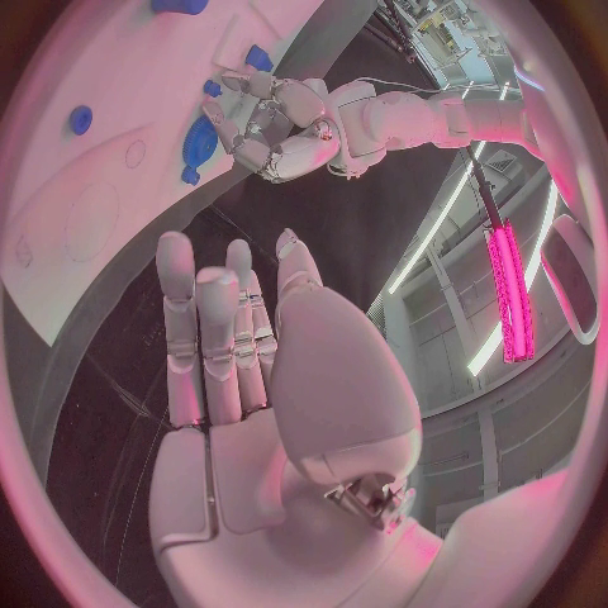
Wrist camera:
| Euclidean distance pixel column 446, row 342 to pixel column 155, row 295 (cm) | 304.6 |
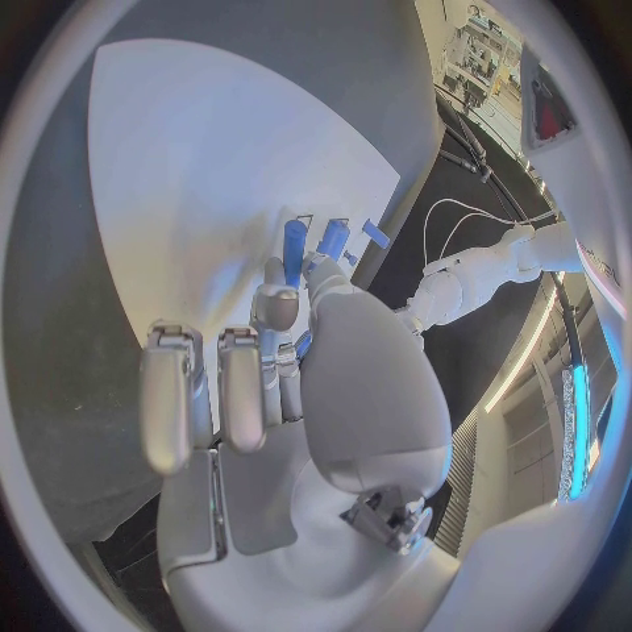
| Euclidean distance pixel column 306, row 153 to pixel column 337, row 146 (cm) | 3.8 |
